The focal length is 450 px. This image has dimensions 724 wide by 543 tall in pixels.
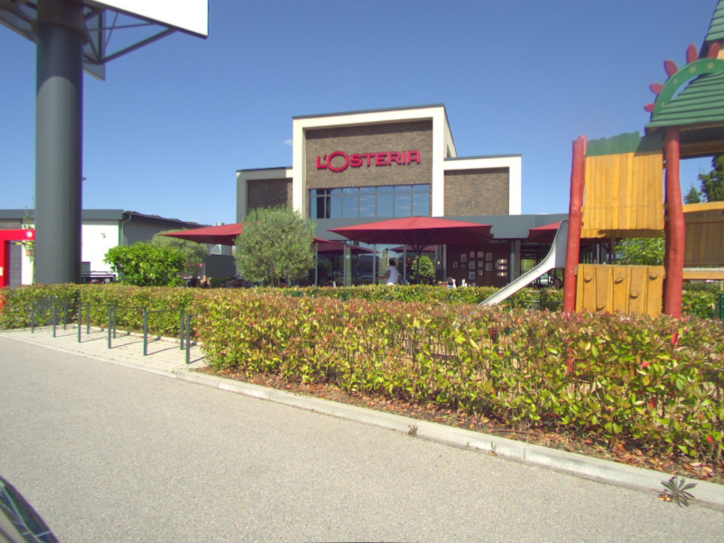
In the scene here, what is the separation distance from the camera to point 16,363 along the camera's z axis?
7.81 m

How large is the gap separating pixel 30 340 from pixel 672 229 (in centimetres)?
1289

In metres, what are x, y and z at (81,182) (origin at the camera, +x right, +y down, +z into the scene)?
(-8.88, -2.75, 14.34)

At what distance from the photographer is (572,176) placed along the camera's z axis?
626 centimetres

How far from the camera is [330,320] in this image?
5271 mm

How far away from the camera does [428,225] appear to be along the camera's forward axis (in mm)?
12491

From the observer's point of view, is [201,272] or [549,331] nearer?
[549,331]

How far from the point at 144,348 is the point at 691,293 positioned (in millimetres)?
9298

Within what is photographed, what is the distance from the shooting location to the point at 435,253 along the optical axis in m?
18.1

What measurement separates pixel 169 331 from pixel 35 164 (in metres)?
7.52

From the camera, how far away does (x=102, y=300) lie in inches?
495

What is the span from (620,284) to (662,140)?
1.85 meters

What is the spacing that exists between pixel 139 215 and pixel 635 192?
1329 inches

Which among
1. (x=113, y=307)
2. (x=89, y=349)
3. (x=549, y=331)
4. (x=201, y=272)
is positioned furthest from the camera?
(x=201, y=272)

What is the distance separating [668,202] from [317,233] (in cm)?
622

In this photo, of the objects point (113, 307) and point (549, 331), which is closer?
point (549, 331)

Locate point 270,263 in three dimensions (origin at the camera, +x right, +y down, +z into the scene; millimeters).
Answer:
(-1837, -159, 9113)

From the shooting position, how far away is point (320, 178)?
23984mm

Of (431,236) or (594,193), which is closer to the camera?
(594,193)

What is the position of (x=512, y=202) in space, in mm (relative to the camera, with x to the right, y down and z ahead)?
(7076, -3165, 21130)

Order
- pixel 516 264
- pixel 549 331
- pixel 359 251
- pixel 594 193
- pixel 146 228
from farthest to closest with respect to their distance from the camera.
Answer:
pixel 146 228 → pixel 359 251 → pixel 516 264 → pixel 594 193 → pixel 549 331

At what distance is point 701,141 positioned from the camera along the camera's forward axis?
6527 mm

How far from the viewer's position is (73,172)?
549 inches
